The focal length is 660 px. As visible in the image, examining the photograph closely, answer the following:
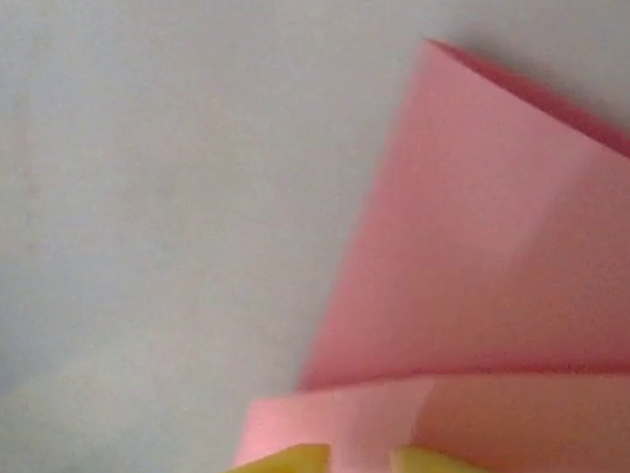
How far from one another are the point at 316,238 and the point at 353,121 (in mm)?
20

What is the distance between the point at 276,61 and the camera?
0.092 metres

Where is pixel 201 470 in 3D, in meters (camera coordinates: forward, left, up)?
(0.150, 0.026, -0.053)

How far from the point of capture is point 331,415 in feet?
0.362

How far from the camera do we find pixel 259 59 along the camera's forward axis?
0.094 meters

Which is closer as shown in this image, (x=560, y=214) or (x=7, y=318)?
(x=560, y=214)

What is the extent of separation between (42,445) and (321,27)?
0.187m

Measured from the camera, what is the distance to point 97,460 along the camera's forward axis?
0.624 feet

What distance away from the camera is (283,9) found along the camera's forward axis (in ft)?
0.288

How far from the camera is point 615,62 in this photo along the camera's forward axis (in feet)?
0.205

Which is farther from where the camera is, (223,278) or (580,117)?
(223,278)

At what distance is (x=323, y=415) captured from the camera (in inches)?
4.42

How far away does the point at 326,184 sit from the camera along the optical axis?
0.094 metres

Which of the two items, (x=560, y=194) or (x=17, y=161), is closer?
(x=560, y=194)

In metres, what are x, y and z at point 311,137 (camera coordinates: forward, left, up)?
(0.093, 0.000, 0.014)

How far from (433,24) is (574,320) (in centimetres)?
3.8

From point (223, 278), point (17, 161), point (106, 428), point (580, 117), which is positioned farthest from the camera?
point (106, 428)

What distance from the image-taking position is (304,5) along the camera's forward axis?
85mm

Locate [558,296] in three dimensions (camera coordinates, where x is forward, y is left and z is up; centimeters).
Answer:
(7.5, -2.9, -0.7)

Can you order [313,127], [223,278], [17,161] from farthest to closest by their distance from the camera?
[17,161]
[223,278]
[313,127]

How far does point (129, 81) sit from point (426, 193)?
0.201 feet

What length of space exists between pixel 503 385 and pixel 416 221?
24mm
